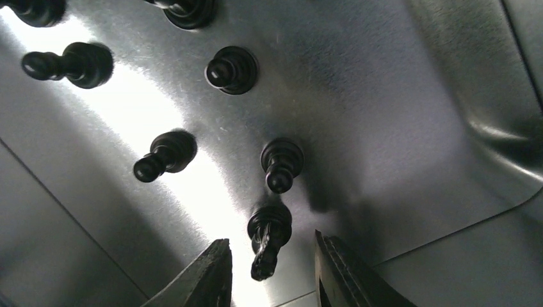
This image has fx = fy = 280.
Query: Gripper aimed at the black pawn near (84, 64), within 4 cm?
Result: no
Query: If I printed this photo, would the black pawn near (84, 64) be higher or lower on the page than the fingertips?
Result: higher
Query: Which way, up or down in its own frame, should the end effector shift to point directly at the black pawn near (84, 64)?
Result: up
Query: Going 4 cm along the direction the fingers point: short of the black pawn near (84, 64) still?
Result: no
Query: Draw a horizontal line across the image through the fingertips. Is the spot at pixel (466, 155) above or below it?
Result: above
